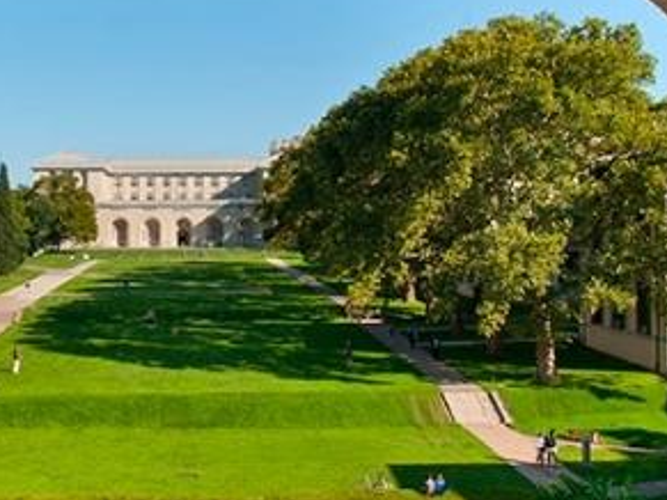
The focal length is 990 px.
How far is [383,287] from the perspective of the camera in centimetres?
5756

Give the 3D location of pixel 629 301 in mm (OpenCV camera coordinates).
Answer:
(10978, 2018, 39641)

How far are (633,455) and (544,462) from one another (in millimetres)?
3702

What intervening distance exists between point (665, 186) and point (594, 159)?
354cm

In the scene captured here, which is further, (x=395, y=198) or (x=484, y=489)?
(x=395, y=198)

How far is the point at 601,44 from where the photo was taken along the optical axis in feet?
135

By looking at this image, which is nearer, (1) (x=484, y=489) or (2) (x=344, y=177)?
(1) (x=484, y=489)

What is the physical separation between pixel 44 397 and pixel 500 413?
17123mm

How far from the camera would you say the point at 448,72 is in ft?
138

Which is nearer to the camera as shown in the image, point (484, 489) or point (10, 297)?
point (484, 489)

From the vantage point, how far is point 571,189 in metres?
40.3

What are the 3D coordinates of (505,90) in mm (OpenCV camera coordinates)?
(6442, -6068, 40039)

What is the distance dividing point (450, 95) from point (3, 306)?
34.1 m

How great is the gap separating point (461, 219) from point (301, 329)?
15.6 metres

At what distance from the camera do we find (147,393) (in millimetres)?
37611

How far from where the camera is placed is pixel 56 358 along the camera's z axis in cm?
4481

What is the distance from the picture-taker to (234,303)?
67.0m

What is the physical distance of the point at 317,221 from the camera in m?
58.2

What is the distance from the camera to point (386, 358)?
46293mm

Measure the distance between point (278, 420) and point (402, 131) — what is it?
13.5 metres

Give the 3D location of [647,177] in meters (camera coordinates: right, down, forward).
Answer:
(11.34, -2.58, 38.95)

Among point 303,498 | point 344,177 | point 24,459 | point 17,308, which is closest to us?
point 303,498

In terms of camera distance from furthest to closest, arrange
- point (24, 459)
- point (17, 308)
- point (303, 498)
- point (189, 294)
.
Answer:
point (189, 294) → point (17, 308) → point (24, 459) → point (303, 498)
